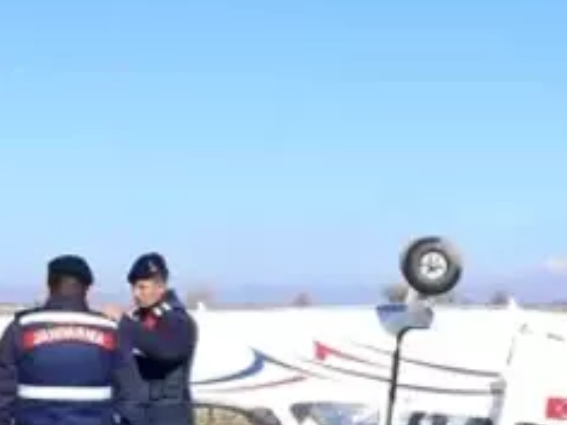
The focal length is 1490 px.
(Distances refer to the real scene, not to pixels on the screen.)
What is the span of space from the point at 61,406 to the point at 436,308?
6.36m

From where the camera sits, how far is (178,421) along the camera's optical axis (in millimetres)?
9746

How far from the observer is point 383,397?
13.2 meters

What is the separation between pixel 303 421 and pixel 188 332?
3.80 meters

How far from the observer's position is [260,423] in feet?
49.2

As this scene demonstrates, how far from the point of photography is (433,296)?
44.6 ft

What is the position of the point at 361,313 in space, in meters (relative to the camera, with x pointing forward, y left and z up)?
(14.47, -0.76, -0.98)

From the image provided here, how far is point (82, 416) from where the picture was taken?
27.6ft

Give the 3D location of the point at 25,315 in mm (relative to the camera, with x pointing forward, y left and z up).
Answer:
(8498, 1426, -581)

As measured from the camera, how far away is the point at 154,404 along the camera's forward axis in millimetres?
9669

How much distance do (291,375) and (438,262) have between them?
194cm

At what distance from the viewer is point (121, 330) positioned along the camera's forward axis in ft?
28.8

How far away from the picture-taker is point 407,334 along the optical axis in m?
13.1

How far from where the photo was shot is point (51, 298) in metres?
8.58

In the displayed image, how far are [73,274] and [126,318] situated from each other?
72 cm

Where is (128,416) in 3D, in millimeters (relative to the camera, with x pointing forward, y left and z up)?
(9675, 988, -1312)
